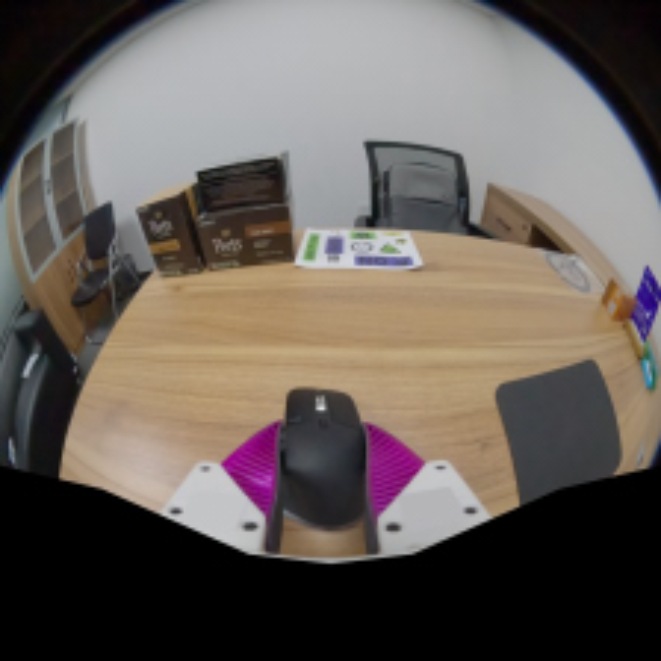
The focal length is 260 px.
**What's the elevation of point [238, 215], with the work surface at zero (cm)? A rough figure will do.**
roughly 9 cm

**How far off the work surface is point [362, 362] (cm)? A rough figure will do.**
roughly 0 cm

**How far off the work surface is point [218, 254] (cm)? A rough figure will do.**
roughly 3 cm

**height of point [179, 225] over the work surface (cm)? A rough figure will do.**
roughly 9 cm

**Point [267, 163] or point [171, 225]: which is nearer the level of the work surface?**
point [171, 225]

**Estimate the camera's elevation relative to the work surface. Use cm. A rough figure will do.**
roughly 21 cm

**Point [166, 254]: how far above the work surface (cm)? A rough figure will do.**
roughly 5 cm

